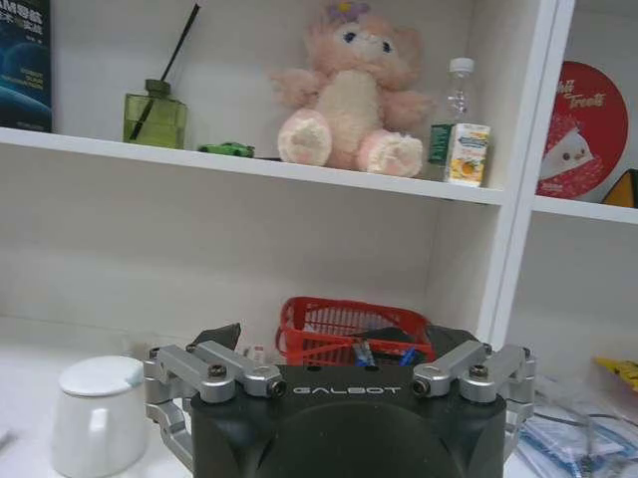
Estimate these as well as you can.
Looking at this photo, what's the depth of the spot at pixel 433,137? About 0.566 m.
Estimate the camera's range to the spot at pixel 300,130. I'd estimate 0.481 m.
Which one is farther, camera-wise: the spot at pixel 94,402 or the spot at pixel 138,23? The spot at pixel 138,23 is the farther one.
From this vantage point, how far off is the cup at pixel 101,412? Estimated at 0.381 m.
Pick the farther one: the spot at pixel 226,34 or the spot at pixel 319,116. Probably the spot at pixel 226,34.
